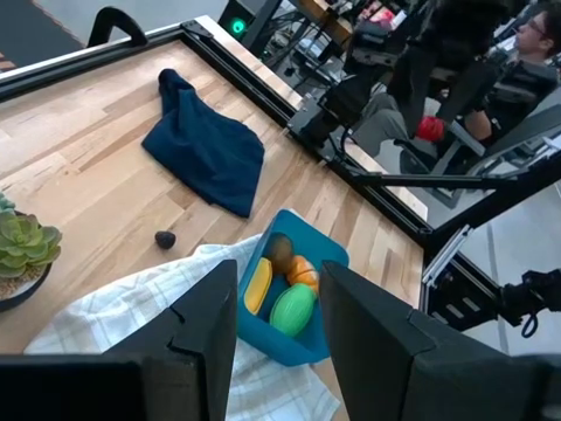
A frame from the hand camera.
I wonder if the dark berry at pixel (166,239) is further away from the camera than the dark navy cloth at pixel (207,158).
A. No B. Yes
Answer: A
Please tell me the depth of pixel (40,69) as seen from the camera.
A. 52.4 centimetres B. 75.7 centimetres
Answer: A
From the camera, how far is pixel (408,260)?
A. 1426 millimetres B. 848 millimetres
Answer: B
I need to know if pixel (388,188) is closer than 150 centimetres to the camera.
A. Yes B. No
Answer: A
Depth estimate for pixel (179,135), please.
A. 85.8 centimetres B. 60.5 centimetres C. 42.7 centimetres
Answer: B
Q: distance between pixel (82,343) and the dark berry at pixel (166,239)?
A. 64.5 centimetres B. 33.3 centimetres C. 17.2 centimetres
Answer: C
